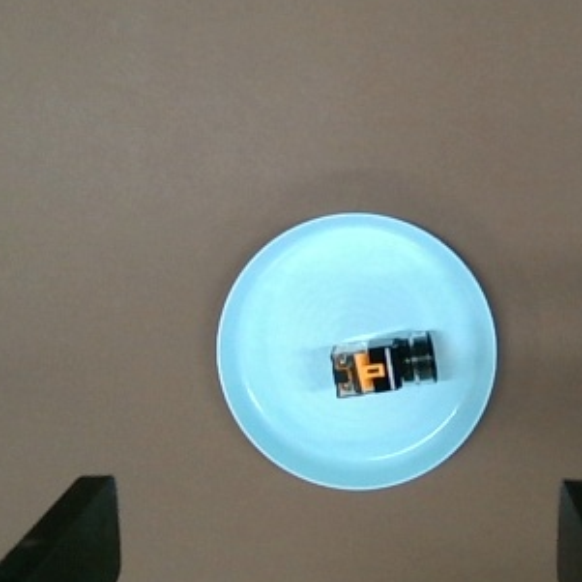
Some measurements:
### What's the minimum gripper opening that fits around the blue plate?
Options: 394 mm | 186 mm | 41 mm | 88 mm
186 mm

